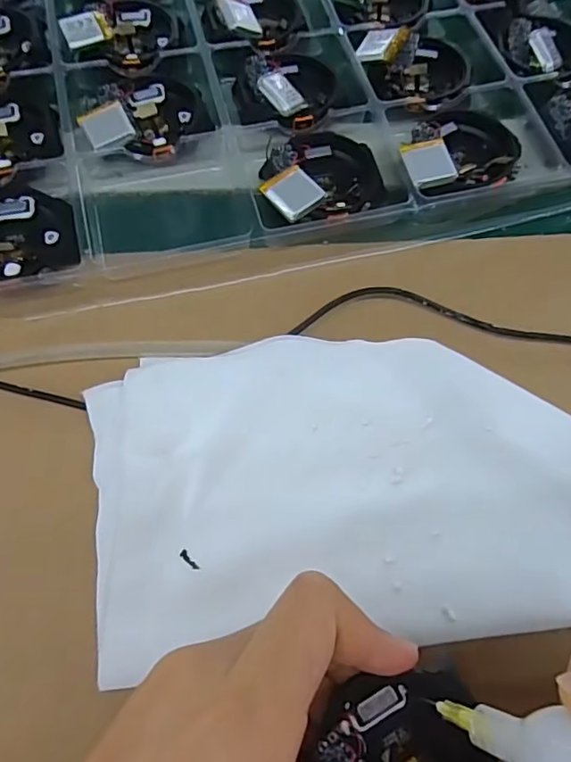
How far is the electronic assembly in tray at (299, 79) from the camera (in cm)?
26.5
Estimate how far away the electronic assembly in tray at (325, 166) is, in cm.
25.0
